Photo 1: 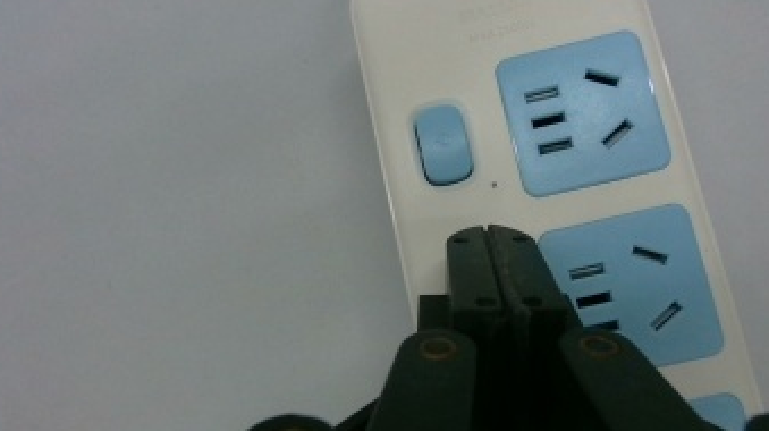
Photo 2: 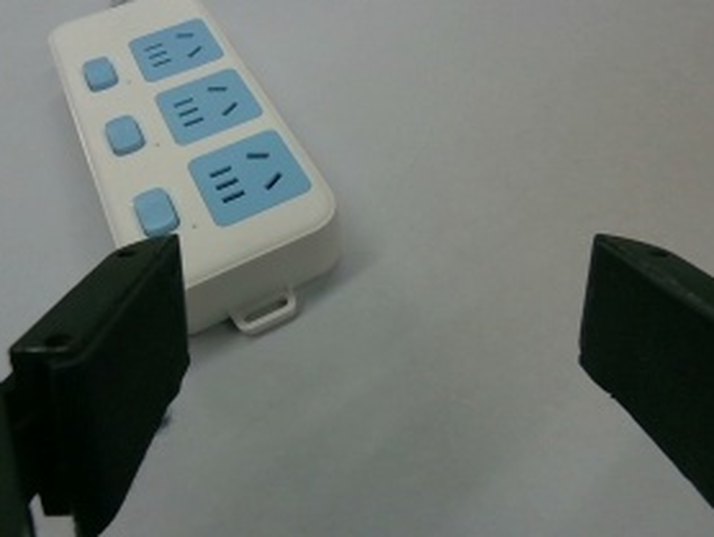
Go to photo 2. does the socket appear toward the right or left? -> left
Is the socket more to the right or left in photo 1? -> right
